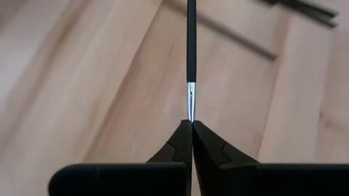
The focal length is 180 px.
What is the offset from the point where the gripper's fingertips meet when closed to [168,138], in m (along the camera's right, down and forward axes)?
(-0.017, 0.015, 0.046)

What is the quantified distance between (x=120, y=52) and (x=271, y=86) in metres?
0.154

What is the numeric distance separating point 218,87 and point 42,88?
6.56 inches

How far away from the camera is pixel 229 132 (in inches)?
6.28

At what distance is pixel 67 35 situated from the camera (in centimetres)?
18.0

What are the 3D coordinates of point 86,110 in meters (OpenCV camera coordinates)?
(-0.081, 0.010, 0.159)

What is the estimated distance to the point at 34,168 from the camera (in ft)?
0.472

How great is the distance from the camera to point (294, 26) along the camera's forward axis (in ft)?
0.644

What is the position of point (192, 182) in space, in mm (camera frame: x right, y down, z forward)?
(14, 69, 146)

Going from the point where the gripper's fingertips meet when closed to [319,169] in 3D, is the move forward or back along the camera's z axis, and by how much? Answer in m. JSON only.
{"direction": "back", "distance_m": 0.075}

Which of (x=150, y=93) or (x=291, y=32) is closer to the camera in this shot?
(x=150, y=93)

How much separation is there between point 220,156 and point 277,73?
0.500 feet

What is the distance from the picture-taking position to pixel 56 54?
174 mm

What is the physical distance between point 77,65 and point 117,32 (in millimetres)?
52

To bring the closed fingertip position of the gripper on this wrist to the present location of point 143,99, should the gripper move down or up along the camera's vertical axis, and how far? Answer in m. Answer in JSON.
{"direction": "up", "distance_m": 0.019}

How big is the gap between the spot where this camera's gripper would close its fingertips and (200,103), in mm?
60

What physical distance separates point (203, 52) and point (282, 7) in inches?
4.51

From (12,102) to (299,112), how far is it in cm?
26.7

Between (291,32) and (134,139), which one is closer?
(134,139)

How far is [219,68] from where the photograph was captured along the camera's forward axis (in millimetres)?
177

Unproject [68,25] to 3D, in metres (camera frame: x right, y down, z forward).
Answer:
(-0.113, -0.078, 0.184)

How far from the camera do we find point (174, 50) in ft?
0.593

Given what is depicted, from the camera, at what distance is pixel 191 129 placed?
9.2 centimetres

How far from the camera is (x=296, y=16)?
20.0 cm
